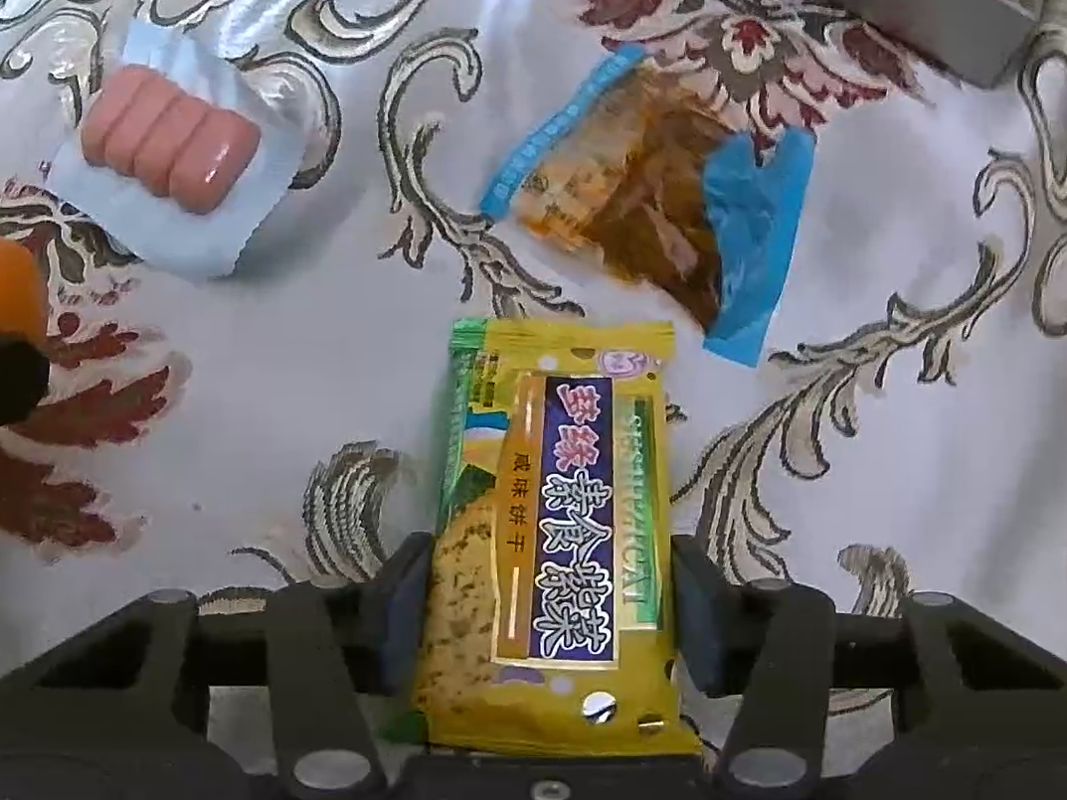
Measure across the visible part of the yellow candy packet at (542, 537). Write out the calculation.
True span ≈ 4.3 cm
Opposite edges: (439, 537), (668, 537)
Span in pixels = 668 − 439 = 229 px
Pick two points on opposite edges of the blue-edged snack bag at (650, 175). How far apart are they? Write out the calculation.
True span ≈ 8.2 cm
Opposite edges: (551, 116), (790, 260)
Span in pixels = √((790 − 551)² + (260 − 116)²) = 279 px
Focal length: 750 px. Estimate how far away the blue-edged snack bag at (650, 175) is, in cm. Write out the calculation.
Depth = focal length × true span / span in pixels = 750 × 8.2 / 279 = 22.0 cm
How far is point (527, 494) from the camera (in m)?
0.142
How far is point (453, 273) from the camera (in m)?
0.204
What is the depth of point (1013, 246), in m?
0.197
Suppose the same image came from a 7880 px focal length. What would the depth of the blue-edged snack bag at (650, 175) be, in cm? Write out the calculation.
Depth = focal length × true span / span in pixels = 7880 × 8.2 / 279 = 231.6 cm
